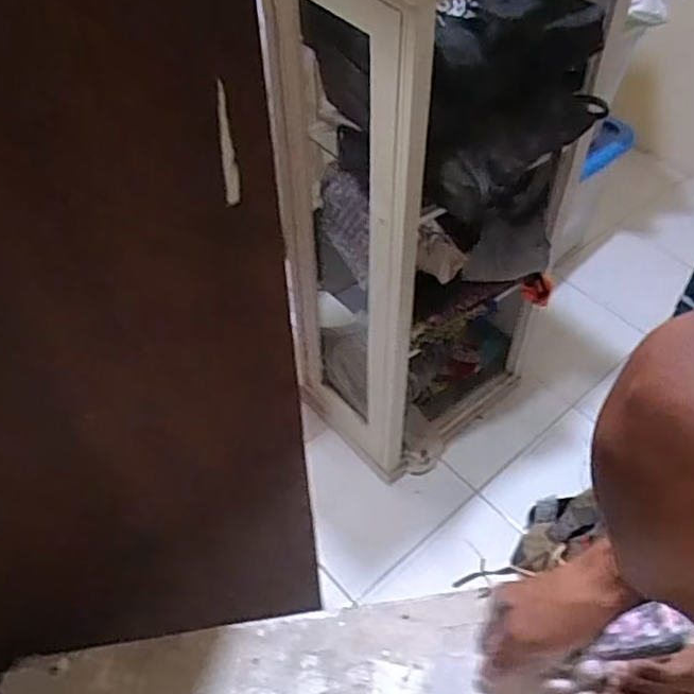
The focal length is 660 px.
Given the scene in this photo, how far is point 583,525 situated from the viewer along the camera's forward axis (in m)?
1.377

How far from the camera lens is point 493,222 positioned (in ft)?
3.966

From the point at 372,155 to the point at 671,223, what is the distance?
166.3 centimetres

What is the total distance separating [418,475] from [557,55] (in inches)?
39.53

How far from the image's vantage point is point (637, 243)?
85.13 inches

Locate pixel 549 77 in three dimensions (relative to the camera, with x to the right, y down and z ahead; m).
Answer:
(0.322, -0.427, 1.013)

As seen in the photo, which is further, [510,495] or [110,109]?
[510,495]

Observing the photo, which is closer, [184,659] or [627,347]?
[184,659]

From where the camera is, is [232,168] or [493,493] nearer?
[232,168]

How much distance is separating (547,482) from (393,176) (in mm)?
957

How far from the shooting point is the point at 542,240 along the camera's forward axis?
1.324 m

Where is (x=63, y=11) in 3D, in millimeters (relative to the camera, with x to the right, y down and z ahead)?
(-166, -200, 420)

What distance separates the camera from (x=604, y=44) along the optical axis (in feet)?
3.302

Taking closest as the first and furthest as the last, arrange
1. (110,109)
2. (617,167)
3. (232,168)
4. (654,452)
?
(654,452) < (232,168) < (110,109) < (617,167)

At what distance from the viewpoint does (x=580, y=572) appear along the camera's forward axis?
40.3cm

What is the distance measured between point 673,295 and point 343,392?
124.4 centimetres

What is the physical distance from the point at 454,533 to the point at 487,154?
34.80 inches

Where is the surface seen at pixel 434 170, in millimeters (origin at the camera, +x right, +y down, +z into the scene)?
(142, -281, 1041)

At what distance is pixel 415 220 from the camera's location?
42.66 inches

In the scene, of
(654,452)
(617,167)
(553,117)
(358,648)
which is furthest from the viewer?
(617,167)

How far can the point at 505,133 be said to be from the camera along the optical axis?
1038 mm

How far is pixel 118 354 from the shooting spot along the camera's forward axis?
0.580 metres

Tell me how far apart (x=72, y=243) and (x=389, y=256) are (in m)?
0.684
